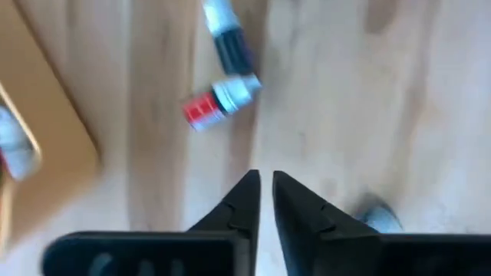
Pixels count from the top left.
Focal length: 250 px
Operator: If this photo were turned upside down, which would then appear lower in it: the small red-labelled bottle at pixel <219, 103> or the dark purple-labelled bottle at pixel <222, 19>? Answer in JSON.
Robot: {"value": "the dark purple-labelled bottle"}
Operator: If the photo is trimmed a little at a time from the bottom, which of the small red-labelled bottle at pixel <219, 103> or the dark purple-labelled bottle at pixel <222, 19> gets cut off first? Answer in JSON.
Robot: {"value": "the small red-labelled bottle"}
